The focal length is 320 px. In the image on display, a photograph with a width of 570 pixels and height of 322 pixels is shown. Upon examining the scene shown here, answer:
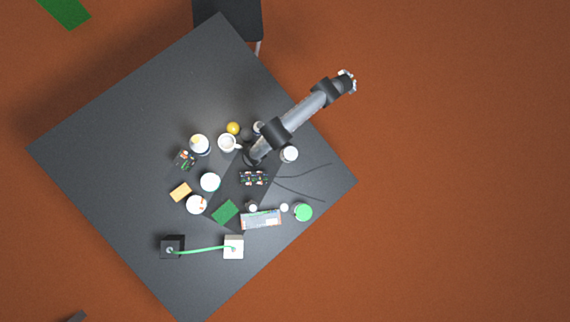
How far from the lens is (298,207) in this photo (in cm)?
144.7

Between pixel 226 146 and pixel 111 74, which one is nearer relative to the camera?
pixel 226 146

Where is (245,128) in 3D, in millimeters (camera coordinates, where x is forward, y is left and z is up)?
(1501, 186, 154)

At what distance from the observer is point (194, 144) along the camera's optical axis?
1.282 metres

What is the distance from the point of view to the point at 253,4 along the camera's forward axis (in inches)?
81.11

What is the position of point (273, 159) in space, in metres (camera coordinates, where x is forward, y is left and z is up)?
(1.570, 0.055, 0.008)

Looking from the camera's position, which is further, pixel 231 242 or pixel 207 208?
pixel 207 208

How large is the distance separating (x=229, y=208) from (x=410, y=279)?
1.856 m

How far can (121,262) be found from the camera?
2.242 m

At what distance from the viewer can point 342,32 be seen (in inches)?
104.25

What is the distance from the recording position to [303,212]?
57.09 inches

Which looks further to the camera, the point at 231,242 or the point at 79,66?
the point at 79,66

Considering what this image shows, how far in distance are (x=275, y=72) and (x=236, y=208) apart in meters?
1.404

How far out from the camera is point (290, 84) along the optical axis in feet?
8.334

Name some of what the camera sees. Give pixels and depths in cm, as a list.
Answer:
- jar [301, 211]: 144.9 cm
- sponge [225, 212]: 148.1 cm
- box [185, 160]: 137.4 cm

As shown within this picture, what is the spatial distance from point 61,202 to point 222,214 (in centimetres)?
145.6

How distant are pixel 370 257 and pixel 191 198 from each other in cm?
171.1

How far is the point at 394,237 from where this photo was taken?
259.8 cm
